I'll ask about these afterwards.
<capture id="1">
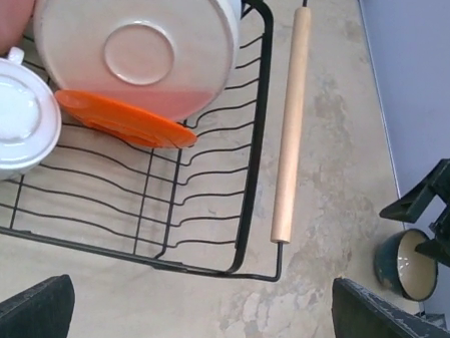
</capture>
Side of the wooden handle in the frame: right.
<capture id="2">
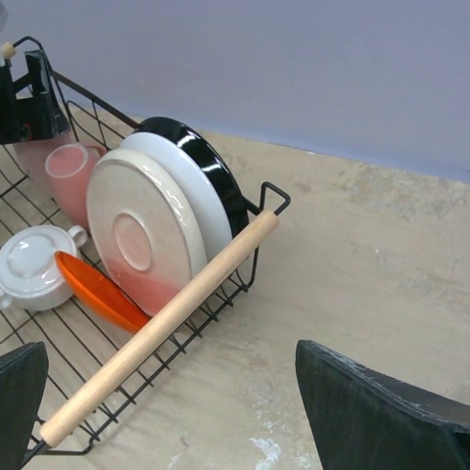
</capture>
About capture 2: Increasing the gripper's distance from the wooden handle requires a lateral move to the right.
